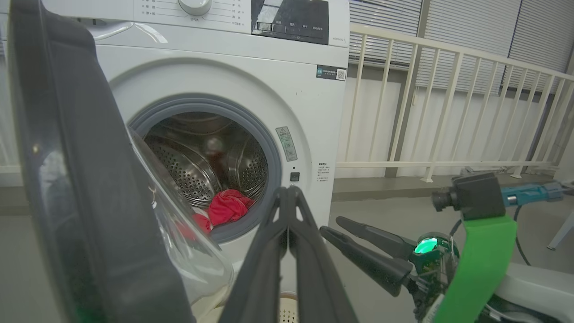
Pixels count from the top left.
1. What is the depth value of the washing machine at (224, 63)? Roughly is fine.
383 millimetres
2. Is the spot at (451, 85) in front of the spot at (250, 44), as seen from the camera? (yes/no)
no
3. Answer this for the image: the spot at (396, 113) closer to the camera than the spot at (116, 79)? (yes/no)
no
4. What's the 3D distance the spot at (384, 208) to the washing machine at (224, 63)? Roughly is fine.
1306 millimetres
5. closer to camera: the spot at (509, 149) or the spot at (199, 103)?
the spot at (199, 103)
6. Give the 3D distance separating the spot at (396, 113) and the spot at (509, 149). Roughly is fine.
1006 millimetres
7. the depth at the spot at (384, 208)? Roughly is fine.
1386 millimetres
